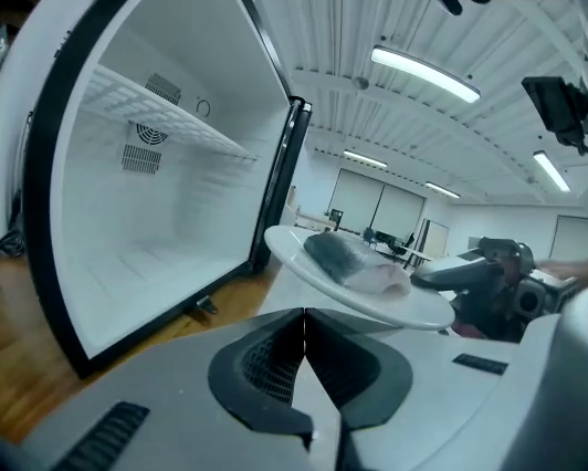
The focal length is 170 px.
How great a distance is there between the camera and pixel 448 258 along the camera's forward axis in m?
0.12

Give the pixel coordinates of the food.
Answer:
(347,259)

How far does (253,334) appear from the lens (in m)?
0.07

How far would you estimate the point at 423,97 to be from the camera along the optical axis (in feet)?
7.64

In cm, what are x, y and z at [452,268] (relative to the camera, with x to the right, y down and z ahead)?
(13.5, 2.9, 10.6)

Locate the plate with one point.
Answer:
[293,248]

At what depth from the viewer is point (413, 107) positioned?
8.831 ft

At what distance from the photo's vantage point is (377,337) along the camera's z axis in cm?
6.4

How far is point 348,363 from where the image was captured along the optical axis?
0.07 meters

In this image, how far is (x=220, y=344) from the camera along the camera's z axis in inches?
2.55

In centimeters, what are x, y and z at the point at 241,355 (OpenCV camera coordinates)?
(-2.2, 4.9, 5.9)

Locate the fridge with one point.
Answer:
(160, 201)

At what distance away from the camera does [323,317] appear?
8.7 centimetres
